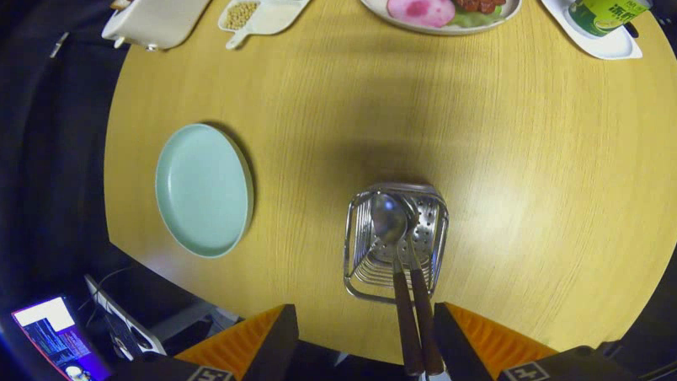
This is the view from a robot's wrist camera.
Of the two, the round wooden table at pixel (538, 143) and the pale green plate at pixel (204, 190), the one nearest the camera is the round wooden table.
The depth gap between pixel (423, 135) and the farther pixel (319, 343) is 8.9 cm.
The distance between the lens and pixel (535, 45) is 21.1 cm.
